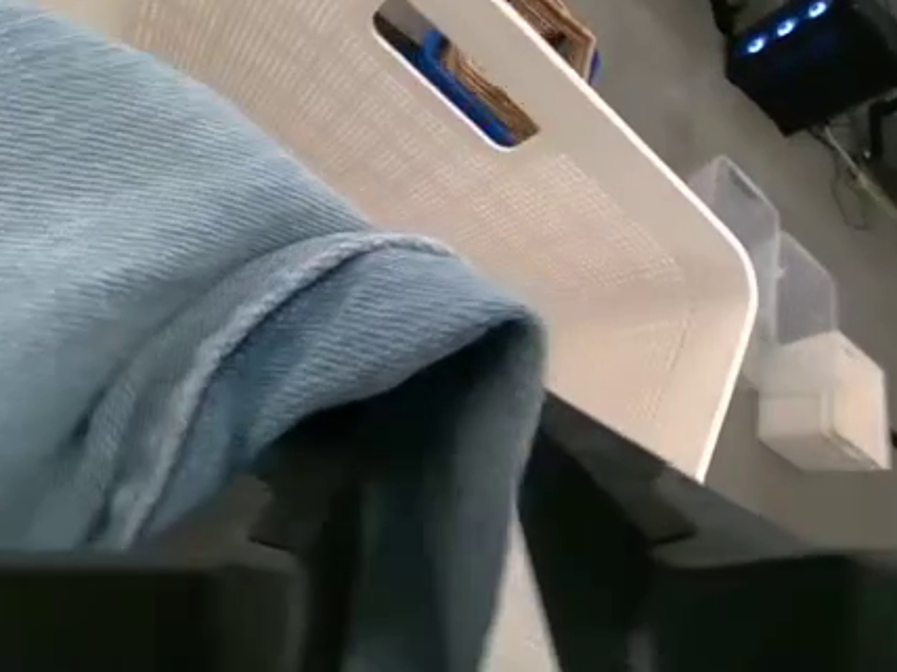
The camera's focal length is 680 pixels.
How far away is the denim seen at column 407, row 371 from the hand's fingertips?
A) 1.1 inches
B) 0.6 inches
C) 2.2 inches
A

